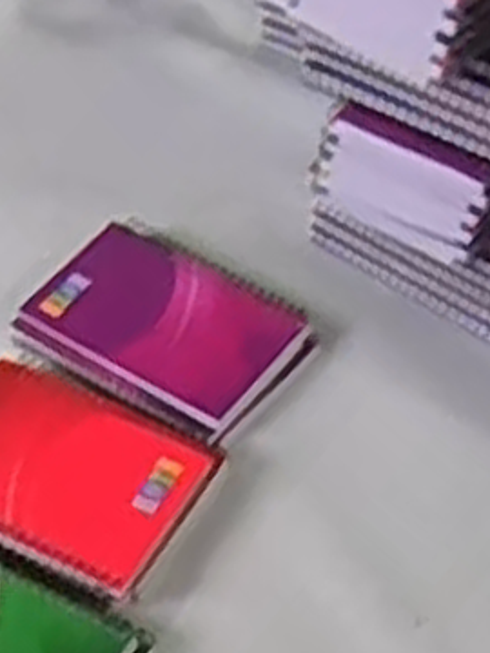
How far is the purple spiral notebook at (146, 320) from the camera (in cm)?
69.6
